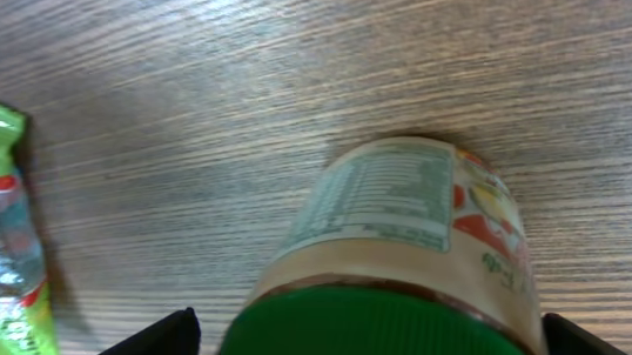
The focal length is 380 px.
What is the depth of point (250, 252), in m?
0.153
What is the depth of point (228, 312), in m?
0.180
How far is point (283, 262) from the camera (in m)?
0.076
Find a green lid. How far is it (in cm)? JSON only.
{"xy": [328, 345], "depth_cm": 5.4}
